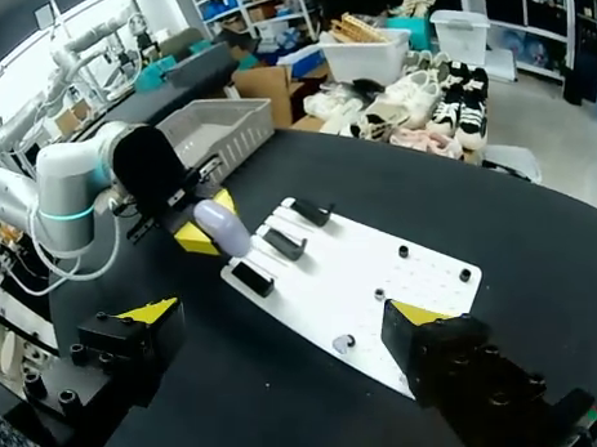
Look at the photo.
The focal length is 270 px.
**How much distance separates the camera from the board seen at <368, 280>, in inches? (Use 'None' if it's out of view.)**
11.4 inches.

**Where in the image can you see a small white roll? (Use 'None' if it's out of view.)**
None

